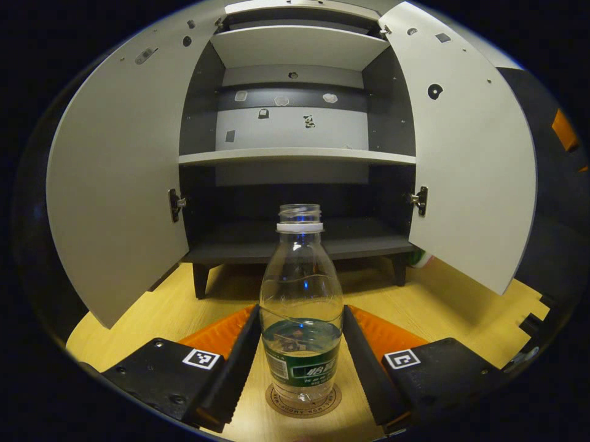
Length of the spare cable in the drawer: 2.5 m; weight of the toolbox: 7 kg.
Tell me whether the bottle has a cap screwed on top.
No, the top of the bottle is open with no cap on it.
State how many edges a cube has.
A cube has 12 edges.
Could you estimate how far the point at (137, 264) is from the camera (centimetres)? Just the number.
17.9
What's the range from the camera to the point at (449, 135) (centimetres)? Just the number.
21.5
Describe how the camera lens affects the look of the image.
The image has a strong fisheye distortion, with curved edges and dark corners.
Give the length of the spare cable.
The spare cable is 2.5 m long.
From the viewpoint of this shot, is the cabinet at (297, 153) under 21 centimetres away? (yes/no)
No
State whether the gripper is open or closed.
The gripper is open, with its two fingers apart on either side of the bottle.
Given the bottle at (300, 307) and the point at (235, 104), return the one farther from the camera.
point at (235, 104)
